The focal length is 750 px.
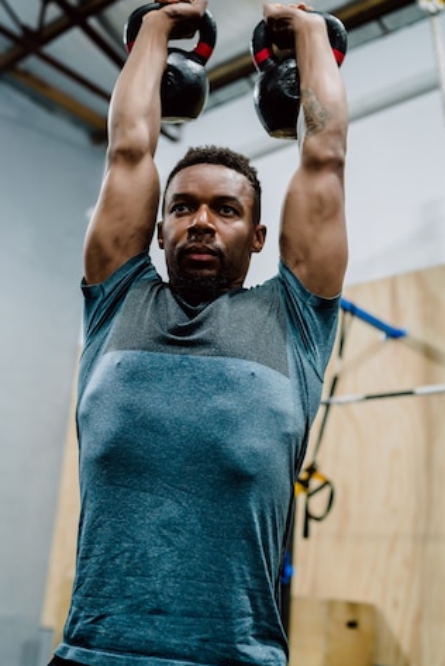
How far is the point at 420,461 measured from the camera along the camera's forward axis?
11.6ft

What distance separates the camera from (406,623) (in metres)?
3.37

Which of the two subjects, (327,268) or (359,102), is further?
(359,102)

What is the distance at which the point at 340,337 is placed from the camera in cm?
390

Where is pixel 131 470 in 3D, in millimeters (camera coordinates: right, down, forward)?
(-143, 217, 1180)

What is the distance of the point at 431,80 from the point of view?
402cm

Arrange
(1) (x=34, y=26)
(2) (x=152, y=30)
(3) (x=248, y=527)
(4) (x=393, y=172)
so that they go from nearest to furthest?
(3) (x=248, y=527), (2) (x=152, y=30), (4) (x=393, y=172), (1) (x=34, y=26)

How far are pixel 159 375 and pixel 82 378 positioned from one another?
21 centimetres

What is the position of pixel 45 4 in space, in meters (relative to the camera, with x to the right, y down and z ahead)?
(-1.22, -2.27, 5.14)

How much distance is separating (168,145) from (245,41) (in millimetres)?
1010

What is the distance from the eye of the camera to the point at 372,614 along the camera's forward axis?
11.1ft

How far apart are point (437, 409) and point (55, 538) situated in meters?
3.07

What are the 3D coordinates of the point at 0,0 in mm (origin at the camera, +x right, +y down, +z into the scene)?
(-1557, -2334, 5204)

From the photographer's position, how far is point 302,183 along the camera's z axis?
1440 mm

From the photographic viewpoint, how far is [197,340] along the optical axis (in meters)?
1.28

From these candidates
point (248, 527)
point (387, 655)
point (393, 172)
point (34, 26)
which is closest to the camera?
point (248, 527)

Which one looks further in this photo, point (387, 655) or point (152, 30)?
point (387, 655)

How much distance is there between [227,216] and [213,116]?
4267 mm

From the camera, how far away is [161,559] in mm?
1121

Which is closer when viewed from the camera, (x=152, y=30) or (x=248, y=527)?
(x=248, y=527)

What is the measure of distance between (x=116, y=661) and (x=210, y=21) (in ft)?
4.61

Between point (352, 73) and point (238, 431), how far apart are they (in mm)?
4044

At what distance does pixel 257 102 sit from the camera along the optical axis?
1.73 metres
